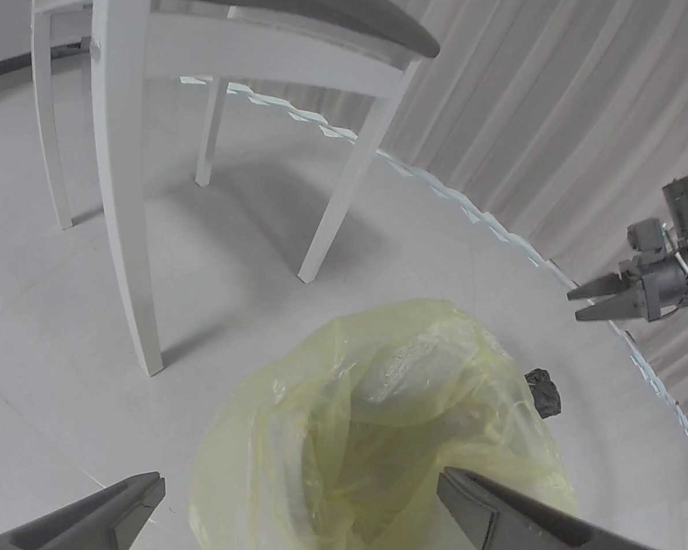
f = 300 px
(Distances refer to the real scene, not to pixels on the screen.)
The spot at pixel (303, 252) and the spot at pixel (99, 123) are 0.519 m apart.
Of the pair the spot at pixel (502, 244) and the spot at pixel (88, 337), the one farther out is the spot at pixel (502, 244).
From the lens, the spot at pixel (211, 330) is about 0.428 m away.
The distance between the lens and the spot at pixel (99, 123) is 0.142 m.
The z-distance from the camera to the spot at pixel (303, 252) is 0.655 m.
A string stretched from the spot at pixel (88, 337) to the spot at pixel (211, 330) would measure 0.190 m.
In the real scene, the spot at pixel (97, 358) and the spot at pixel (502, 244) are separated by 1.454 m, point to point.
The camera sees the spot at pixel (97, 358) at a depth of 0.316 m.
